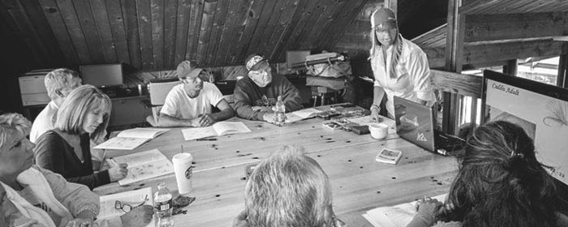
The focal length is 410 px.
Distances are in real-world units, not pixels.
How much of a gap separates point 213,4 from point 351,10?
1887 mm

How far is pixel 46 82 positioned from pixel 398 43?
8.36 ft

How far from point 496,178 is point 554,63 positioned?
793 cm

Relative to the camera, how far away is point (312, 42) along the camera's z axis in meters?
6.01

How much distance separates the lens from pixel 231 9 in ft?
15.8

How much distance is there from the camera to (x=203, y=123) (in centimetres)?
291

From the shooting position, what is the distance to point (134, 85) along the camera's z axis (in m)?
5.61

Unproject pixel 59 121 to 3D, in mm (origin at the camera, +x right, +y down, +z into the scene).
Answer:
(-1052, 36, 1927)

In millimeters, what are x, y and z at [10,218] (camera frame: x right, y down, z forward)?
(-863, 332, 1299)

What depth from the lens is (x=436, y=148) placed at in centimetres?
216

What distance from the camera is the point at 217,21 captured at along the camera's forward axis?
4.95 m

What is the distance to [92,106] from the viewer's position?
195 cm

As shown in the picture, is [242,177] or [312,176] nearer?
[312,176]

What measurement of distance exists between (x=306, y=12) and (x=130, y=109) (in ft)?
8.47

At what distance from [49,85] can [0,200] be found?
188 centimetres

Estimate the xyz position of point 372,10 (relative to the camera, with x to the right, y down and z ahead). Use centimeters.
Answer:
(113, -131, 525)

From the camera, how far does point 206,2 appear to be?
4.58m

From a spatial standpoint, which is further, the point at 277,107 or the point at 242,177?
the point at 277,107

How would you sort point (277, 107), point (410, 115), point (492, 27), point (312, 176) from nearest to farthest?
point (312, 176) → point (410, 115) → point (277, 107) → point (492, 27)

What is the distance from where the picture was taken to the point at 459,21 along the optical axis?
11.9ft

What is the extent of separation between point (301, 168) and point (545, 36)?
6027 mm

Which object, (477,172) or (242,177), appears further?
(242,177)

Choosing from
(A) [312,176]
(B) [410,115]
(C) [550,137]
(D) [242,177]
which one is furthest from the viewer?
(B) [410,115]
